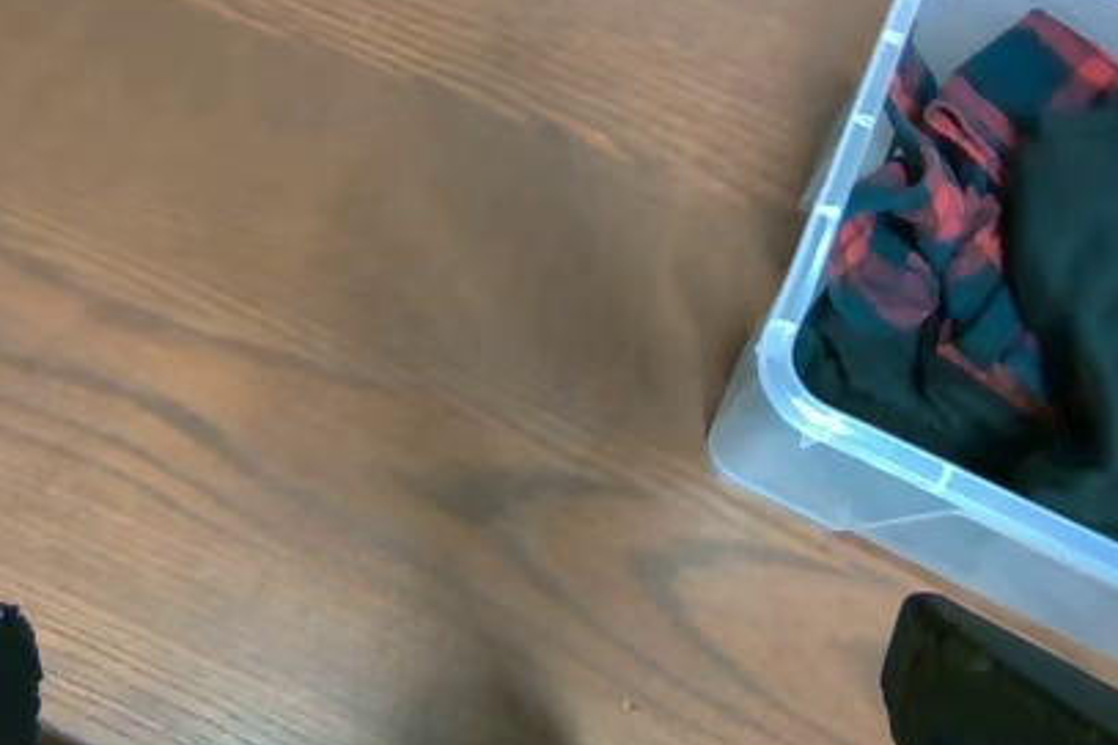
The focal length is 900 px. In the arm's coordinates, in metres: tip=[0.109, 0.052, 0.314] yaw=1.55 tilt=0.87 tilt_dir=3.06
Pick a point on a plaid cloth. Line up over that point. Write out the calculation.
Plaid cloth: pixel (916, 259)
Where the gripper would land: (383, 704)
Offset right in the image: about 0.222 m
Offset up in the image: about 0.178 m
Image right, in the arm's axes = (cos(yaw), sin(yaw)) = (cos(1.55), sin(1.55)) = (0.021, 1.000)
Image up, in the arm's axes = (-sin(yaw), cos(yaw)) = (-1.000, 0.021)
Move = offset right * image right + offset up * image up = 0.222 * (0.021, 1.000) + 0.178 * (-1.000, 0.021) = (-0.173, 0.226) m
Target = tip + move = (0.109, 0.052) + (-0.173, 0.226) = (-0.064, 0.278) m
Length of the move = sqrt((-0.173)^2 + 0.226^2) = 0.285 m
Lined up before the move (within 0.02 m)? 0.285 >= 0.02, so no
